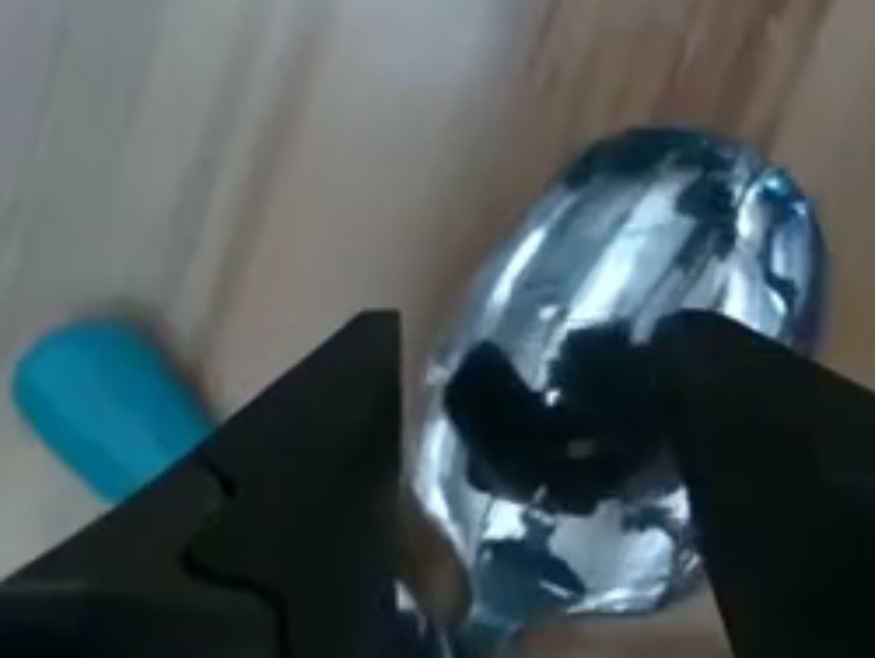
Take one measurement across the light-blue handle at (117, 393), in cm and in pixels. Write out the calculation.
Real size ~ 1.6 cm
Edge pixels: (50, 443), (166, 358)
Size in pixels = sqrt((166 - 50)**2 + (443 - 358)**2) = 144 px
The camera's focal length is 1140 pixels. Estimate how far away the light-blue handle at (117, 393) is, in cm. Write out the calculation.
Depth = focal length * real size / size in pixels = 1140 * 1.6 / 144 = 12.7 cm
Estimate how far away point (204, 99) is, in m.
0.124
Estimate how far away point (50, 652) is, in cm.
3.5
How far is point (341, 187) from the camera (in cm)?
12.3
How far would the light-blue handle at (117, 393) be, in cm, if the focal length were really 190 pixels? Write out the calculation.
Depth = focal length * real size / size in pixels = 190 * 1.6 / 144 = 2.1 cm
